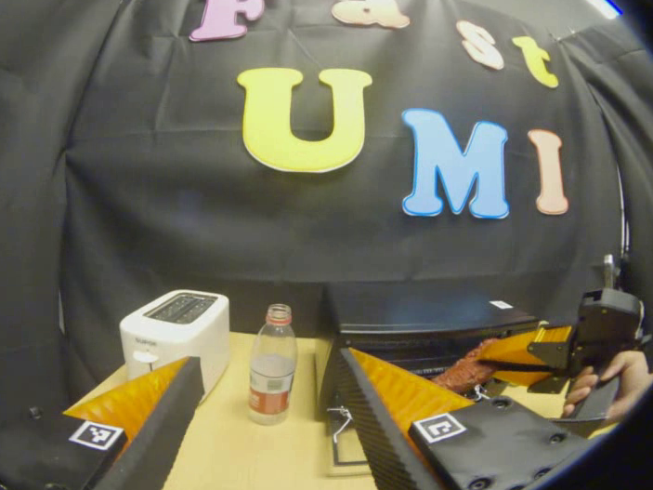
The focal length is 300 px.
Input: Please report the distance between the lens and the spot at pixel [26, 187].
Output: 41.8 cm.
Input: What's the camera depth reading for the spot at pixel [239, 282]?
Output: 71.8 cm.
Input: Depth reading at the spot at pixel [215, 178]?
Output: 67.5 cm.
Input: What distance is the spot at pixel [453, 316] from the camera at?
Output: 43.4 cm.
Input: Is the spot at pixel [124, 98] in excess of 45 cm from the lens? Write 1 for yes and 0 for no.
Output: 1
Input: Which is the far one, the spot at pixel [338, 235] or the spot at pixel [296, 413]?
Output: The spot at pixel [338, 235].
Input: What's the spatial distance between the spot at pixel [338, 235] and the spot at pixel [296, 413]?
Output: 47.1 cm.
